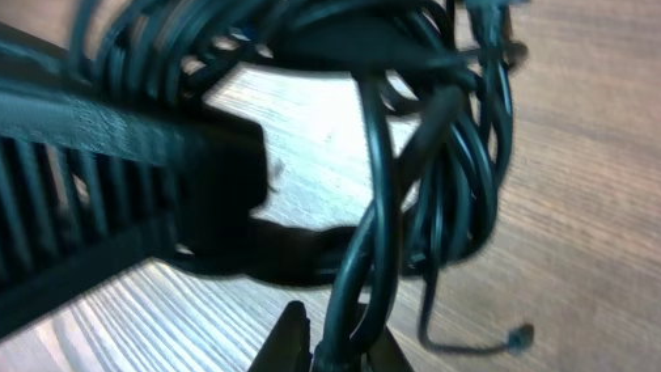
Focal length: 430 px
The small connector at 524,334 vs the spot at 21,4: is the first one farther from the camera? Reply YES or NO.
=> NO.
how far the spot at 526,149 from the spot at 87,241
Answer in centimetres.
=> Estimated: 20.7 centimetres.
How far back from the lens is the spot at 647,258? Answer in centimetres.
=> Roughly 18.5 centimetres.
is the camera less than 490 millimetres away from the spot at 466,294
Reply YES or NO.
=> YES.
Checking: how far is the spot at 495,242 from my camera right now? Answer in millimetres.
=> About 219 millimetres.
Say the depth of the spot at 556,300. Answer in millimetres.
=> Close to 200 millimetres.
